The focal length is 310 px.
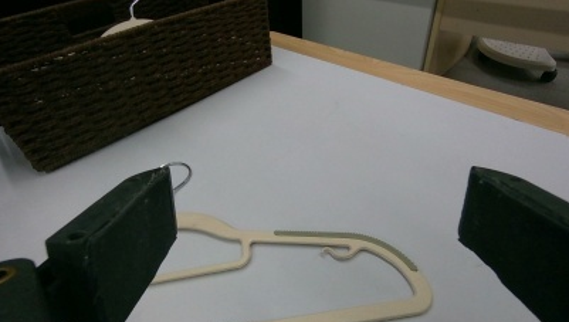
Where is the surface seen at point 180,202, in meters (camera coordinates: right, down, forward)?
(-0.106, 0.042, 0.317)

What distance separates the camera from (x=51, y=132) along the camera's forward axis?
1.155ft

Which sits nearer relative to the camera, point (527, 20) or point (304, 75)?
point (304, 75)

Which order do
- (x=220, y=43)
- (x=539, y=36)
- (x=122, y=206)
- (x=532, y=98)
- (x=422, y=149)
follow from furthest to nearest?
(x=532, y=98) → (x=539, y=36) → (x=220, y=43) → (x=422, y=149) → (x=122, y=206)

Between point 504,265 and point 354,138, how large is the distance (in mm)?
297

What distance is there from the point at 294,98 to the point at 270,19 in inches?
45.08

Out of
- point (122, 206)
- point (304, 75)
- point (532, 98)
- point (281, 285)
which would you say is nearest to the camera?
point (122, 206)

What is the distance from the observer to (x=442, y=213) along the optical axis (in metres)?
0.275

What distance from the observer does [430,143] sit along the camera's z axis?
0.347 meters

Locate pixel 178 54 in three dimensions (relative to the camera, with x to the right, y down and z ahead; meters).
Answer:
(-0.141, -0.142, 0.410)

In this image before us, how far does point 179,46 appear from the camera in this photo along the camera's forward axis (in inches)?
16.03

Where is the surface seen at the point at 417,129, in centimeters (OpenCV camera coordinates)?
(16.1, -3.8, 36.8)

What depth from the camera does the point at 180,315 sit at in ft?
0.754

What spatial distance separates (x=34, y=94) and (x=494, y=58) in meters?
1.946

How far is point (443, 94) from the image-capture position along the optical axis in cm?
45.6

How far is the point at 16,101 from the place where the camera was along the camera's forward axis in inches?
12.60

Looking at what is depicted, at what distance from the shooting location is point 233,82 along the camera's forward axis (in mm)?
495

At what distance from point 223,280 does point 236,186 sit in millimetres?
105

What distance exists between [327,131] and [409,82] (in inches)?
8.01

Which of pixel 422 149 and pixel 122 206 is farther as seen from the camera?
pixel 422 149

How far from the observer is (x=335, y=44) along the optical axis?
1686 mm

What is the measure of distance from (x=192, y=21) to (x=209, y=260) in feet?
1.016

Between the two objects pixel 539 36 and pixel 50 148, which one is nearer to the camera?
pixel 50 148
